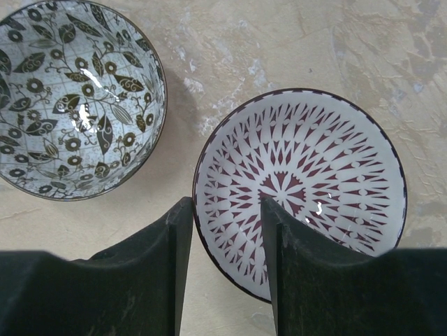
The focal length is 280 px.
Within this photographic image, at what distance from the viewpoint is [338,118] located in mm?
158

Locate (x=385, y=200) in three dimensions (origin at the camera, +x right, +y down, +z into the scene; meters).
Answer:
(0.090, 0.016, 0.155)

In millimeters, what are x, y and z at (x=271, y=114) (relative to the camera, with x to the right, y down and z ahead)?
(25, -33, 159)

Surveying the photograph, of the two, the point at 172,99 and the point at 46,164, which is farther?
the point at 172,99

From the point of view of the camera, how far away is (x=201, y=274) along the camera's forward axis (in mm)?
218

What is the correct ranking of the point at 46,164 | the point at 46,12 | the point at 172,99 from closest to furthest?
the point at 46,12 → the point at 46,164 → the point at 172,99

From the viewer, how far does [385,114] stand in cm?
21.8

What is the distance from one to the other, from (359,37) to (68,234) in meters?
0.280

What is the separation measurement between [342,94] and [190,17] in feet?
0.443

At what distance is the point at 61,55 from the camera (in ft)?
0.615

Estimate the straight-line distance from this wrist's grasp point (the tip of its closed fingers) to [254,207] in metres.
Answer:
0.038

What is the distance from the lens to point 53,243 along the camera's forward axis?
21.6 cm

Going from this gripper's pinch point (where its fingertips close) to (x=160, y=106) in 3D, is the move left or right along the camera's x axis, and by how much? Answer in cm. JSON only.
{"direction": "left", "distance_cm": 4.0}

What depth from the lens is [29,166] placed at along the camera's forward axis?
0.172 m

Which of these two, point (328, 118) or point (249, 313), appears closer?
point (328, 118)

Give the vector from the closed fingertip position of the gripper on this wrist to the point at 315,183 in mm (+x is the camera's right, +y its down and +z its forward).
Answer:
(60, -8, 36)

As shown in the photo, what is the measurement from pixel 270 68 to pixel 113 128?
130 mm

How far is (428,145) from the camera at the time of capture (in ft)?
0.719

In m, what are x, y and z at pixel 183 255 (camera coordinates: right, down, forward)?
(-0.019, 0.035, 0.115)

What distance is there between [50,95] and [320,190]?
0.202 metres

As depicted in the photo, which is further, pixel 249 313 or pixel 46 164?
pixel 249 313

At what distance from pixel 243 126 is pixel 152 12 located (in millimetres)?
134

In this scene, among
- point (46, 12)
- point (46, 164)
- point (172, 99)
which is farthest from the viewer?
point (172, 99)

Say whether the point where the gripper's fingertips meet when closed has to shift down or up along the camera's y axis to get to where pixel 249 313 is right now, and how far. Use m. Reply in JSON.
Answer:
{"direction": "down", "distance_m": 0.098}

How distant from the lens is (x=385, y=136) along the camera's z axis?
14.9 centimetres

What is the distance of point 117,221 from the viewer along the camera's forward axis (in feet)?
0.709

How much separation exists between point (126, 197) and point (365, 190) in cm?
17.1
